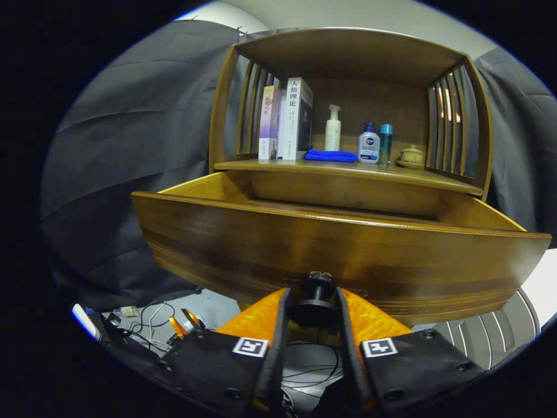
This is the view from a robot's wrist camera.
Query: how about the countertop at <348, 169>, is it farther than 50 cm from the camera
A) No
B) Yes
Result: A)
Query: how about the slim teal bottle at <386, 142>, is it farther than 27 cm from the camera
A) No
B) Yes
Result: B)
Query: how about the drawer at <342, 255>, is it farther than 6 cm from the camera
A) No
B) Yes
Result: B)
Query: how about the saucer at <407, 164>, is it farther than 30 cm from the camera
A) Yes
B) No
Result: A)
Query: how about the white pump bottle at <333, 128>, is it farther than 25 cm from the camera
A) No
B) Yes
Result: B)
